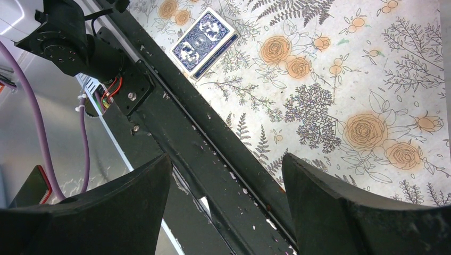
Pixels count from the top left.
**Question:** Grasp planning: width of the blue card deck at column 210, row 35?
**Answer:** 8.8 centimetres

